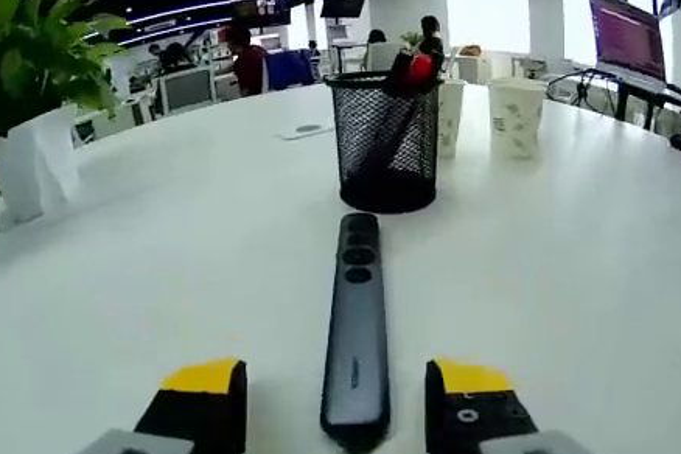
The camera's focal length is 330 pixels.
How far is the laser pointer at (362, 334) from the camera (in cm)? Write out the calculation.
Real span ≈ 2.5 cm
Edge pixels: (328, 334), (386, 334)
Apparent span = 386 - 328 = 58 px
Depth = focal length * real span / apparent span = 330 * 2.5 / 58 = 14.2 cm
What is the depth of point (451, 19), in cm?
429.4
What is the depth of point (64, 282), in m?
0.195
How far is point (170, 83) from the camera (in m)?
2.190
